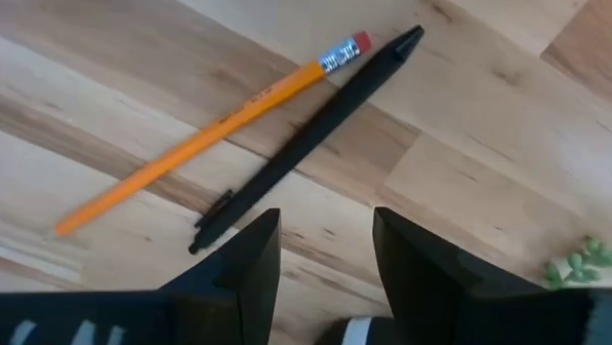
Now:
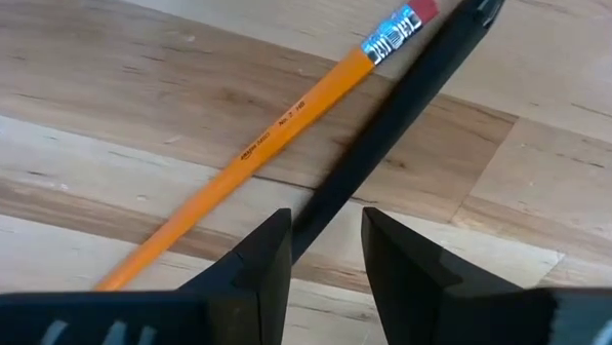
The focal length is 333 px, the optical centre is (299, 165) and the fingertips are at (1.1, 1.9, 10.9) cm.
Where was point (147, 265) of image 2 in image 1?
[122, 199]
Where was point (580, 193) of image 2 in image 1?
[461, 197]
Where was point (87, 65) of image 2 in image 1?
[116, 29]
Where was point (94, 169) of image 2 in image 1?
[99, 111]
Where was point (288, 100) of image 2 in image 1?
[261, 85]
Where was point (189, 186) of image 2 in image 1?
[172, 138]
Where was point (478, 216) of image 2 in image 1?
[388, 202]
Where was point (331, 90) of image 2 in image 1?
[293, 85]
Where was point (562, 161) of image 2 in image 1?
[449, 170]
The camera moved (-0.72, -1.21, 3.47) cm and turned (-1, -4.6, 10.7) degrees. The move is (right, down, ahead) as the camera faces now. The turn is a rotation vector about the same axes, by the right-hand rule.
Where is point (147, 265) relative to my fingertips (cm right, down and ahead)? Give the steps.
In image 1: (122, 199)
Lens distortion: small
Without the rotation = (122, 199) rotated by (1, 4.6, -10.7) degrees = (164, 221)
Disparity in y = 221 - 265 = -44 px
Pixels from centre = 221 - 165 = 56 px
Depth = (focal length * move down - pixels from centre * move ahead) / disparity = (333 * (-1.21) - 56 * 3.47) / (-44) = (-402.93 - 194.32) / (-44) = -597.25 / (-44) = 13.6 cm
Right of the camera = (x - centre x) * depth / focal length = (147 - 299) * 13.6 / 333 = -6.2 cm
Down from the camera = (y - centre y) * depth / focal length = (265 - 165) * 13.6 / 333 = 4.1 cm
Offset = (right, down, depth) - fingertips = (-6.2, 4.1, 13.6) - (1.1, 1.9, 10.9) = (-7.3, 2.2, 2.7) cm
Is that point where the fingertips would close? no
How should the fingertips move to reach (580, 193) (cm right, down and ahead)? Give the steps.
In image 1: (461, 197)
Lens distortion: small
Without the rotation = (461, 197) rotated by (1, 4.6, -10.7) degrees = (498, 158)
Disparity in x = 498 - 580 = -82 px
Pixels from centre = 498 - 299 = 199 px
Depth = (focal length * move right - pixels from centre * move ahead) / disparity = (333 * (-0.72) - 199 * 3.47) / (-82) = (-239.76 - 690.53) / (-82) = -930.29 / (-82) = 11.3 cm
Right of the camera: about 9.7 cm
Down from the camera: about 1.0 cm
Offset = (right, down, depth) - fingertips = (9.7, 1.0, 11.3) - (1.1, 1.9, 10.9) = (8.6, -0.9, 0.4) cm
Is that point where the fingertips would close? no
